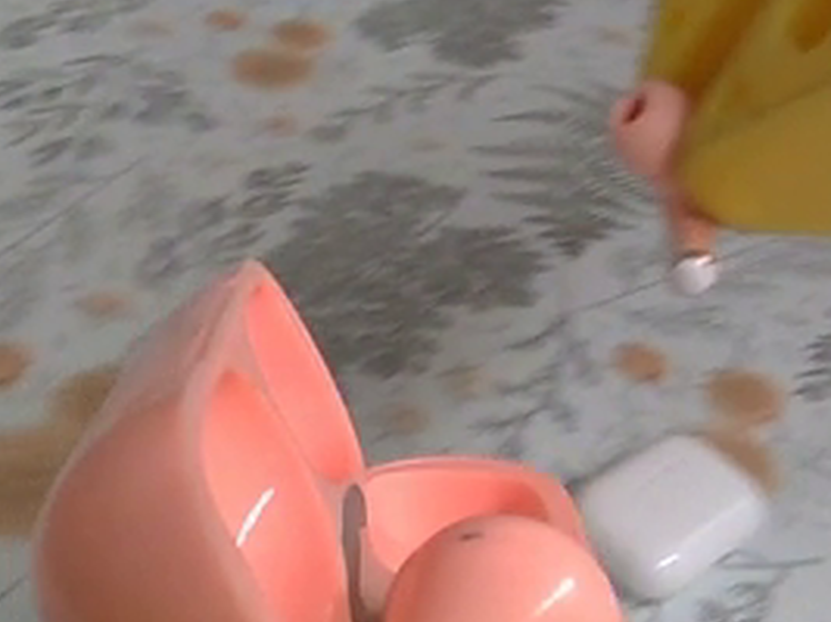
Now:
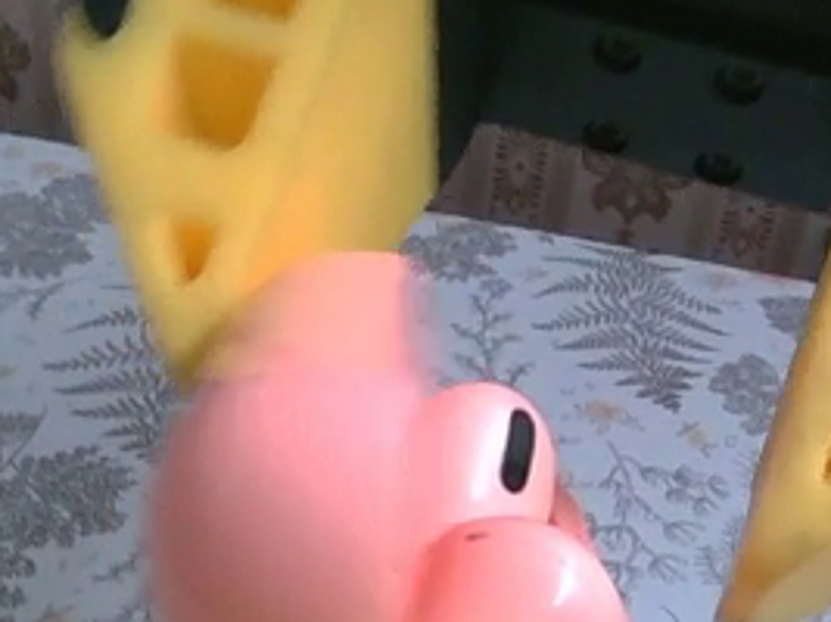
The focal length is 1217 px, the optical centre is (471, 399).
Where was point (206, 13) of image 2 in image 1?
moved
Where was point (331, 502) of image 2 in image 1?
moved
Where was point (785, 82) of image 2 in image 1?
moved
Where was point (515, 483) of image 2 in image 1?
moved
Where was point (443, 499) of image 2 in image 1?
moved
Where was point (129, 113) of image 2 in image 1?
moved
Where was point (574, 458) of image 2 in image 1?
out of view
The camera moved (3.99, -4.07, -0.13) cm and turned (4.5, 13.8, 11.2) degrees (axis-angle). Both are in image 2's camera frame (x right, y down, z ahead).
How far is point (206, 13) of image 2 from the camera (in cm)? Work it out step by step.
Same point in image 1: it moved, so can't triangulate
Estimated depth ≈ 10.9 cm
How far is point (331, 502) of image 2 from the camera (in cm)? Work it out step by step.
Same point in image 1: it moved, so can't triangulate
Estimated depth ≈ 6.4 cm
